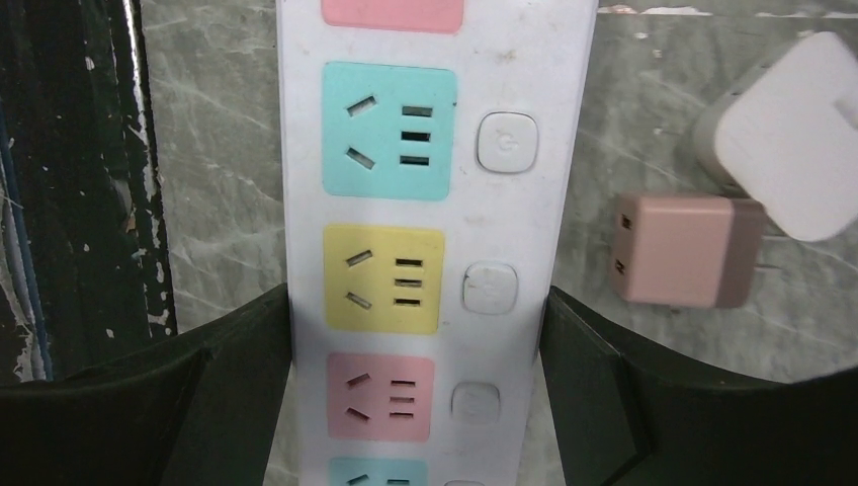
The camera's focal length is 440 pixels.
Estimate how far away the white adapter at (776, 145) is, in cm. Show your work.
Actual span: about 6.1 cm
Edges: (776, 52), (776, 223)
Span in the image = 223 - 52 = 171 px
Distance = focal length * actual span / span in the image = 440 * 6.1 / 171 = 15.7 cm
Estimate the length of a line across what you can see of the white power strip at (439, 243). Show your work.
Actual span: about 7.5 cm
Edges: (287, 243), (555, 243)
Span in the image = 555 - 287 = 268 px
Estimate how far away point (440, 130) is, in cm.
11.3
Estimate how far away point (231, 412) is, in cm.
9.8
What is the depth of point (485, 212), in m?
0.120
